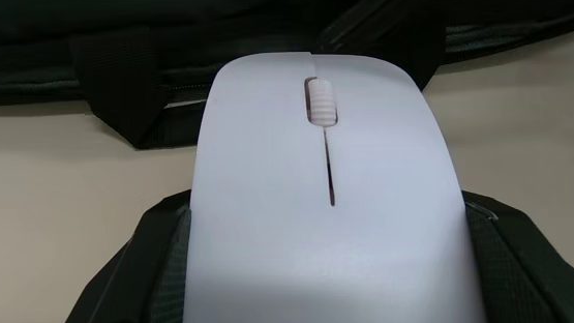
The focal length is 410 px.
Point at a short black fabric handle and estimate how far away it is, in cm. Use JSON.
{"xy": [116, 66], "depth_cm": 17.6}
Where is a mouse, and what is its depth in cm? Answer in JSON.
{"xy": [332, 294], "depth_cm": 7.4}
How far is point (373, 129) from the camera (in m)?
0.098
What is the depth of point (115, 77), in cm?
17.6
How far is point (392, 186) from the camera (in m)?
0.087
